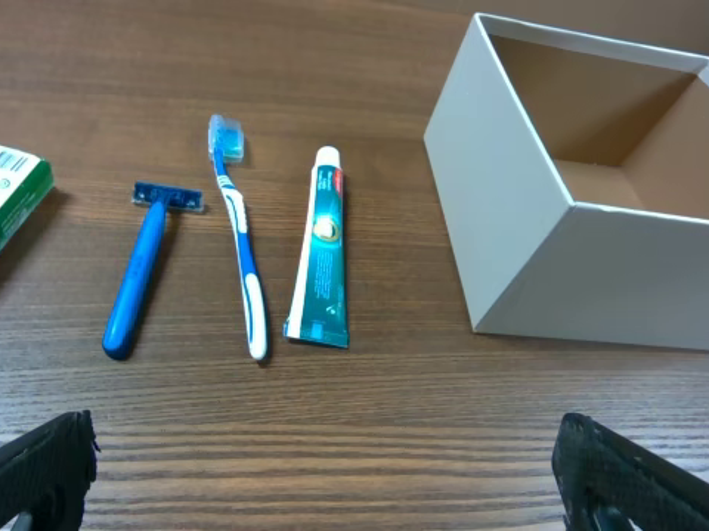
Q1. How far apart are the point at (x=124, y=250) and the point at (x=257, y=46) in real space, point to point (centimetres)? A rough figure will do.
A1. 26cm

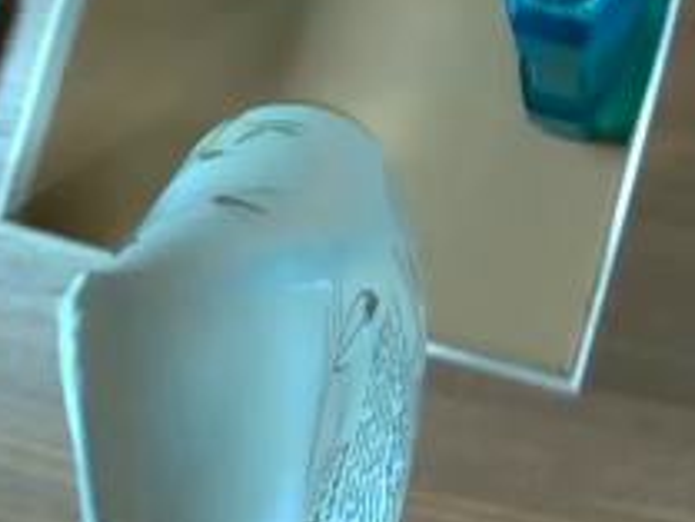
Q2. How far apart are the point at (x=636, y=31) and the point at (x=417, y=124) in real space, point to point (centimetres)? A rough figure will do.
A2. 12cm

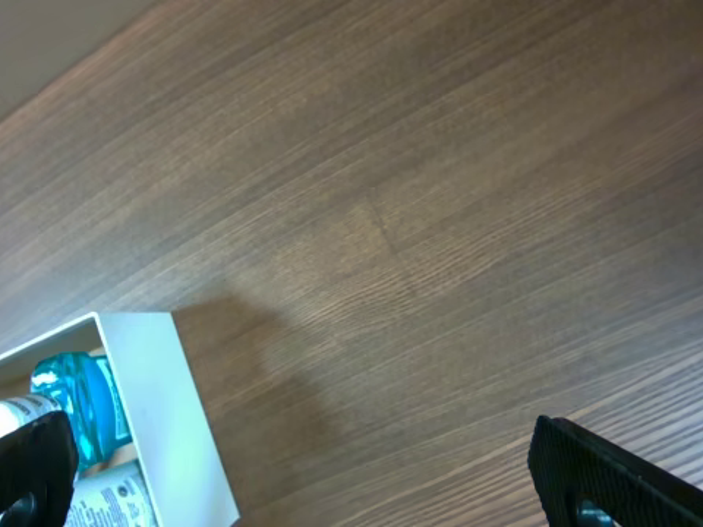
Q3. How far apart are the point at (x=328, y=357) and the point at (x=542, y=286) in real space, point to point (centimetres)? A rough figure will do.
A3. 18cm

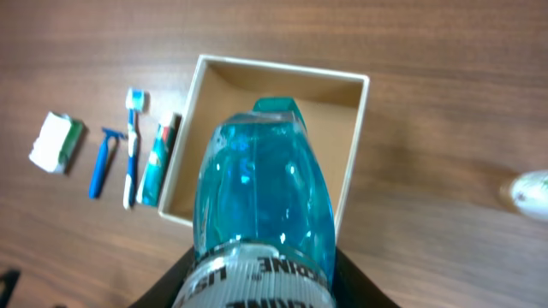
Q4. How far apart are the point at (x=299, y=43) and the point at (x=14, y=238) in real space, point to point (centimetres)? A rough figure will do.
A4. 57cm

